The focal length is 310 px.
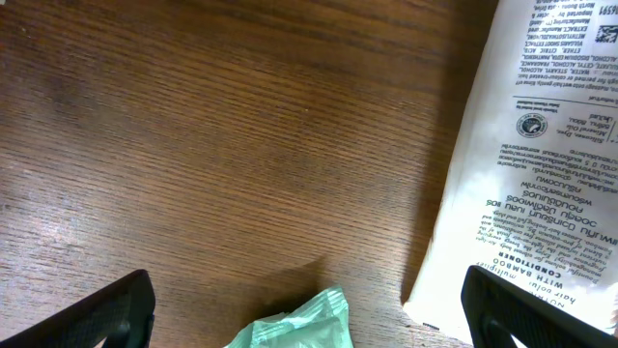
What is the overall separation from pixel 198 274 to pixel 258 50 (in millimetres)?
104

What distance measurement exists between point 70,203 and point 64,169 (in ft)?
0.050

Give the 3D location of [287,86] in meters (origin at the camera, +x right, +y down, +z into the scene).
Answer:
(-0.009, -0.034, 0.122)

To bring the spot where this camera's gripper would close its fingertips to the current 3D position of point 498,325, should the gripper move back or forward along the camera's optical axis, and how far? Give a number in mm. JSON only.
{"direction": "back", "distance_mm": 17}

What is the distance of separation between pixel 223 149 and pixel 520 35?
0.112 m

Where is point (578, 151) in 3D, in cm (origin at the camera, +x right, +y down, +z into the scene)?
(8.1, -0.7, 9.3)

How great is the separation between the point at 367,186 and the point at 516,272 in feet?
0.204

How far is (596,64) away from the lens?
0.087m

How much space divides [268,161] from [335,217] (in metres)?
0.039

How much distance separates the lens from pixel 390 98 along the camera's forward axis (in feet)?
0.411

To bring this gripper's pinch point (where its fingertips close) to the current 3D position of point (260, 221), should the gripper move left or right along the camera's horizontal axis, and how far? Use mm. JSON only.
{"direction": "left", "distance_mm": 21}

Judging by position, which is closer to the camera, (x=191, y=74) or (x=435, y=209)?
(x=191, y=74)

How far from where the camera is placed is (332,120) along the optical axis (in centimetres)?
12.7

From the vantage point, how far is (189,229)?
0.140 metres

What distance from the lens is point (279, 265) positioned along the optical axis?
148 mm

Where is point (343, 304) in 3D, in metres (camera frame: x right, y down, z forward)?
(0.015, 0.057, 0.139)

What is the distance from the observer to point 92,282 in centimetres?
14.7

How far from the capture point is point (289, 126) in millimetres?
127

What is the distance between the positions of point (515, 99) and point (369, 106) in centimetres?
5.0

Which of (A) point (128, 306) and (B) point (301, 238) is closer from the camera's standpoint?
(A) point (128, 306)

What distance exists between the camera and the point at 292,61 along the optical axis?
119mm

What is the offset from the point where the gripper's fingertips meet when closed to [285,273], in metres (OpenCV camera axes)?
(-0.011, 0.013, 0.054)

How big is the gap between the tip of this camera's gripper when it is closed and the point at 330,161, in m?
0.055

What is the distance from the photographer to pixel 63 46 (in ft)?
0.373

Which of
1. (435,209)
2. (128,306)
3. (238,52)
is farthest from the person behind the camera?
(435,209)

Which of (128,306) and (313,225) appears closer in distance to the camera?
(128,306)

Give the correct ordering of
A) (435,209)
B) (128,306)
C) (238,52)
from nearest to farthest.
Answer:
(128,306) → (238,52) → (435,209)
